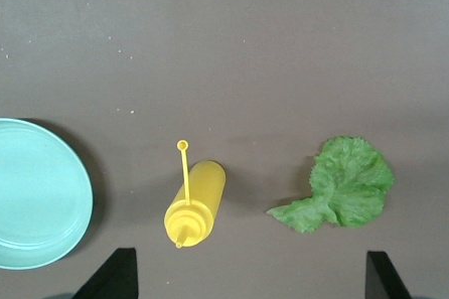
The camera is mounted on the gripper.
Answer false or true: in the wrist camera view, the gripper is to the left of the green lettuce leaf at column 344, row 189.
Answer:
true
If the yellow squeeze bottle at column 195, row 202 and the green lettuce leaf at column 344, row 189 were both pushed leftward across the camera's view, which of the green lettuce leaf at column 344, row 189 or the yellow squeeze bottle at column 195, row 202 would be in the lead?
Answer:
the yellow squeeze bottle
